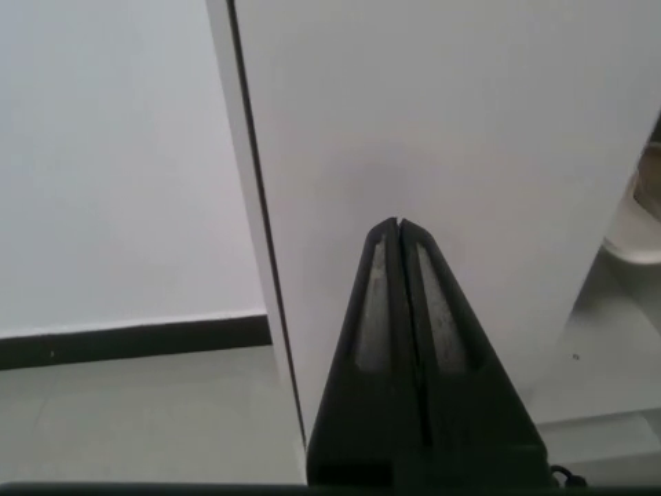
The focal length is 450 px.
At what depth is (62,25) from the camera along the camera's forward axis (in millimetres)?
501

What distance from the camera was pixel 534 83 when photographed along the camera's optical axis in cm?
25.1

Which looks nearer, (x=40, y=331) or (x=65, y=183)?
(x=65, y=183)

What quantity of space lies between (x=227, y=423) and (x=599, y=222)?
2.044 ft

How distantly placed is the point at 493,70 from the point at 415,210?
0.10 metres

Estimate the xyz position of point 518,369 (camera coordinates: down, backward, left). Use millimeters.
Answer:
(123, -441, -190)

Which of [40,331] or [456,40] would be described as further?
[40,331]

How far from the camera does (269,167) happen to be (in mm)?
262

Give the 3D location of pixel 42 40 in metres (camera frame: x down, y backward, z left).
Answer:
(-0.224, -0.510, 0.310)

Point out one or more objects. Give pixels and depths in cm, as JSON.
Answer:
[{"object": "dark skirting strip", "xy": [87, 343], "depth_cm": 78.7}]

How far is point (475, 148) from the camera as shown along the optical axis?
27.4cm

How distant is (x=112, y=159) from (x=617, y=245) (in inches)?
23.73

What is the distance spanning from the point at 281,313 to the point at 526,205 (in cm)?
19.4

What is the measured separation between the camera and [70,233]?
0.67 meters

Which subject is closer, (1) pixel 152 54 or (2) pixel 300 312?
(2) pixel 300 312

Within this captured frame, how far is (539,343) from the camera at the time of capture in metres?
0.42

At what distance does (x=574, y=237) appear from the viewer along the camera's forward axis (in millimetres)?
334

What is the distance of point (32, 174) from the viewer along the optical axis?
1.995ft
